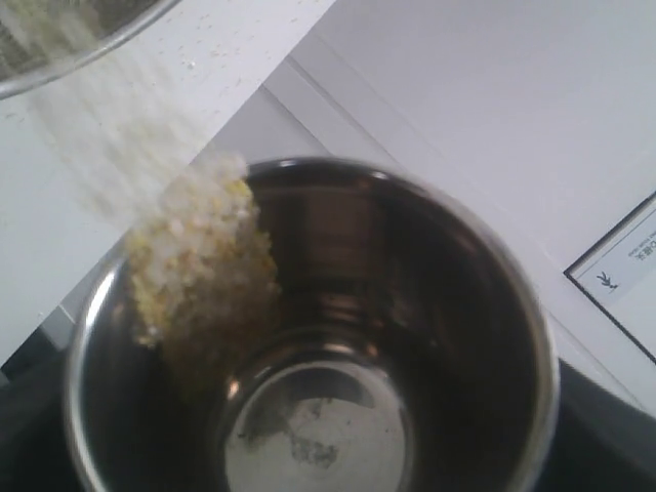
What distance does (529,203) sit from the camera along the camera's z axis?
0.855 meters

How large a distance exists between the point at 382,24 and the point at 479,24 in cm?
17.7

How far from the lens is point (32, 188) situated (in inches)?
11.54

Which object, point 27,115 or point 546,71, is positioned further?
point 546,71

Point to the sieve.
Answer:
(62, 42)

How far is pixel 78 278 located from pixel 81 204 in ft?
0.314

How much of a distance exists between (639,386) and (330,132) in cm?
67.1

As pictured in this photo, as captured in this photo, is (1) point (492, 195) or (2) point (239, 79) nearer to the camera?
(2) point (239, 79)

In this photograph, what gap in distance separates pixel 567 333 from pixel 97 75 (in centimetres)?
78.9

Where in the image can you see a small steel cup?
(431, 309)

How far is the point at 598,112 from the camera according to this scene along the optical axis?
0.808 metres

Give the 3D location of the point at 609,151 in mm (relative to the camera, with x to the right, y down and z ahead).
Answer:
(445, -122, 806)

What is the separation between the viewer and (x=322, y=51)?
0.999 metres

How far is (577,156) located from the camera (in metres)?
0.826

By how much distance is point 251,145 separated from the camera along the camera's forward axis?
1.034 metres

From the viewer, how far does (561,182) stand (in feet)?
2.746

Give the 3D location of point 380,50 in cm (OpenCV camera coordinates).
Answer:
(10.0, -33.4, 95.5)

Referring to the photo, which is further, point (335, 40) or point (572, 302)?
point (335, 40)

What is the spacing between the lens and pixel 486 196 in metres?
0.880
